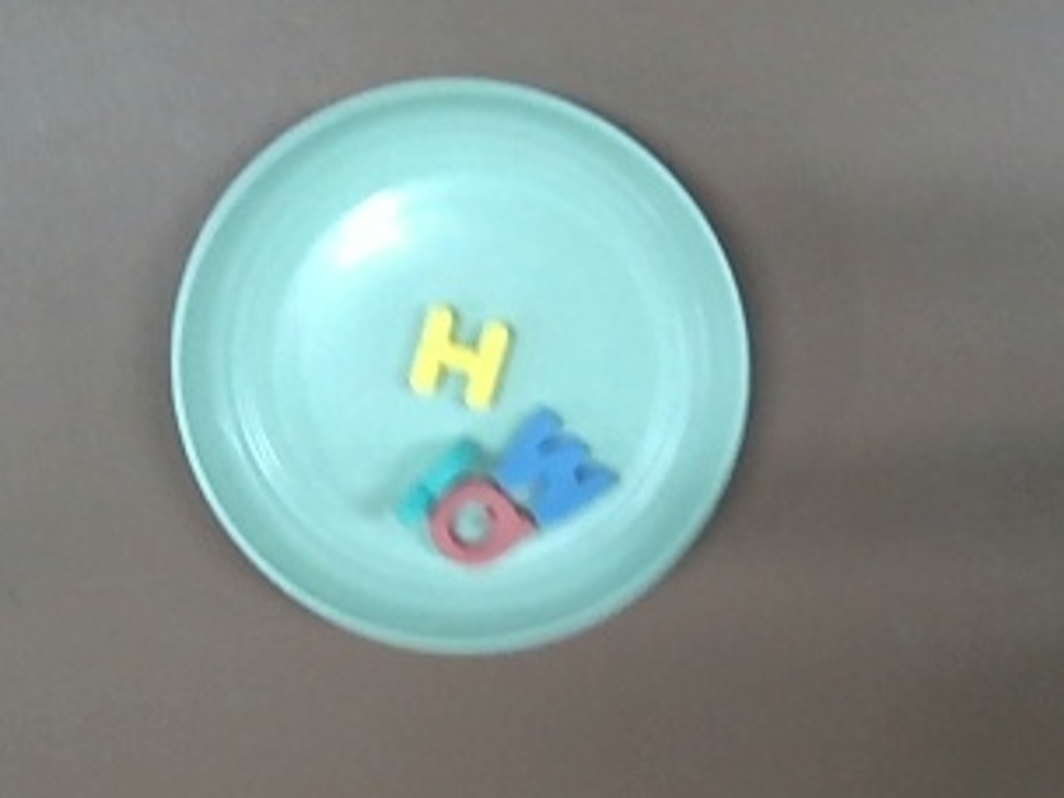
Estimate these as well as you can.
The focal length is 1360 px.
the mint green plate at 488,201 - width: 7.8 inches
